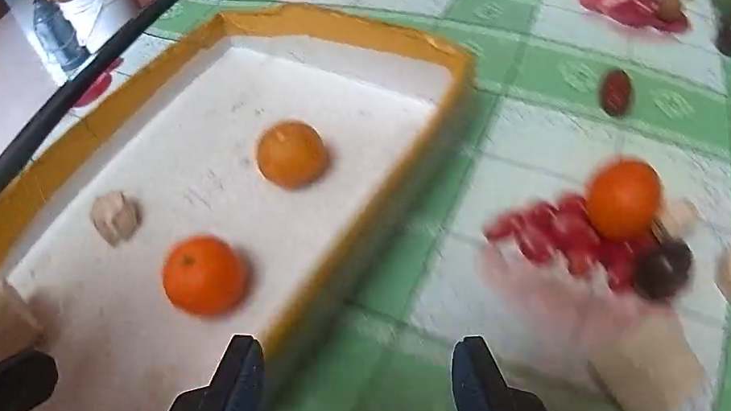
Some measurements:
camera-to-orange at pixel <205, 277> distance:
19cm.
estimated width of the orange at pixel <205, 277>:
4cm.
